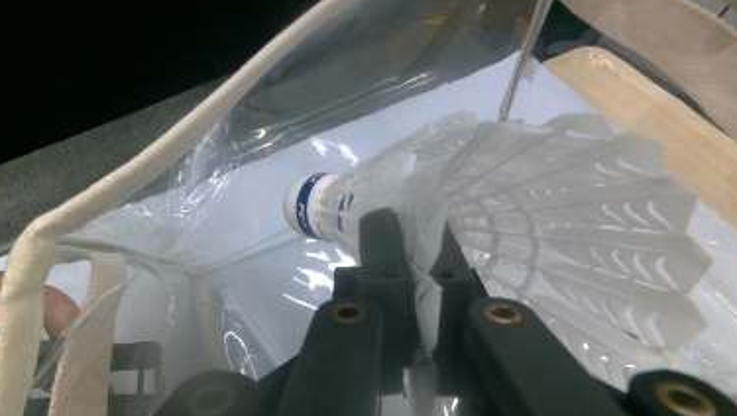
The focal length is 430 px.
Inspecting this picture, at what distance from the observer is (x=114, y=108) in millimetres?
1229

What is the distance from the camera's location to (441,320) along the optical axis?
0.254ft

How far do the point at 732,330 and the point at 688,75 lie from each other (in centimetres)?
18.7

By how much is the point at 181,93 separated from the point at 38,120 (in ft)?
1.247

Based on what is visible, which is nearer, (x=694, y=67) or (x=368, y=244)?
(x=368, y=244)

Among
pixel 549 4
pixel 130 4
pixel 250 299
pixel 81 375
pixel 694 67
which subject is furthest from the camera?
pixel 130 4

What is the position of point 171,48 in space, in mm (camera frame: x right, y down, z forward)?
(-535, -436, 1157)

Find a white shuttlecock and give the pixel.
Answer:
(535, 208)

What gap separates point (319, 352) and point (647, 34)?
188mm

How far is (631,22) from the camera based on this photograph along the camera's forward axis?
0.582 ft

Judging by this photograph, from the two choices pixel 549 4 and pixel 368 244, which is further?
pixel 549 4

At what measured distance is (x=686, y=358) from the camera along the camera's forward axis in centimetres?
25.5

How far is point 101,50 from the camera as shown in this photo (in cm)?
107.2

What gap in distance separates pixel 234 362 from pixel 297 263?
0.076 meters

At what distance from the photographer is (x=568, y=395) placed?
0.053 metres

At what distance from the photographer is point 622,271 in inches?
5.87

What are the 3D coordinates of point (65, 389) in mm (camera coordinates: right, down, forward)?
(-89, 54, 122)

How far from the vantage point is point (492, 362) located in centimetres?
6.1
